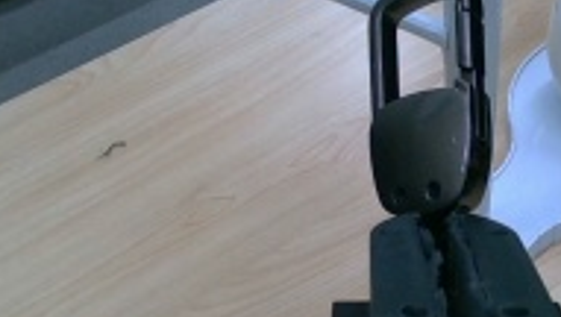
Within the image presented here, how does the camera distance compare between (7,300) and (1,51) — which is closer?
(7,300)

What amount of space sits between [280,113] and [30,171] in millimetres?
160

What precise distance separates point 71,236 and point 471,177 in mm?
310

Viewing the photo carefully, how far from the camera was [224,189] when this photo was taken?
1.258 ft

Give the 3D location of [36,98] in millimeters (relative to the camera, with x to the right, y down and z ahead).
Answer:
(-167, -40, 479)

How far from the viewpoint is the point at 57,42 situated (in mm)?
1652

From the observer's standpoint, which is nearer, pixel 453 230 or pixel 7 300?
pixel 453 230

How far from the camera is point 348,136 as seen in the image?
39.4 cm

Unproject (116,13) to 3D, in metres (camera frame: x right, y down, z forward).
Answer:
(-0.396, -0.352, 1.696)

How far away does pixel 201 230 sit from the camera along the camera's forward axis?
36.4 cm

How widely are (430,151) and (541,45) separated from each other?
0.320 meters

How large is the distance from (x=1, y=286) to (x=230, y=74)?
0.645 feet

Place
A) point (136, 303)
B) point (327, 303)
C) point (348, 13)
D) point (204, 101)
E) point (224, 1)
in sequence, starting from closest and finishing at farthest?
point (327, 303) < point (136, 303) < point (204, 101) < point (348, 13) < point (224, 1)

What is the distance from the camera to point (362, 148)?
38.5 centimetres

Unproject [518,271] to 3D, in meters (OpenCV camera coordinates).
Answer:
(0.034, 0.016, 0.085)

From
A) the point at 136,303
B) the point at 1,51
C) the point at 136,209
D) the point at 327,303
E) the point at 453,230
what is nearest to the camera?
the point at 453,230

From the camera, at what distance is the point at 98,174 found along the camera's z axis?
0.413m

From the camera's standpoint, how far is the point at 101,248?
371 millimetres

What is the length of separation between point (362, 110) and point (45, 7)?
1.546 meters

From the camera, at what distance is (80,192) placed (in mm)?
405

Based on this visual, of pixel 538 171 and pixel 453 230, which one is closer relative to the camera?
pixel 453 230

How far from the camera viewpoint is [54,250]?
0.375 m
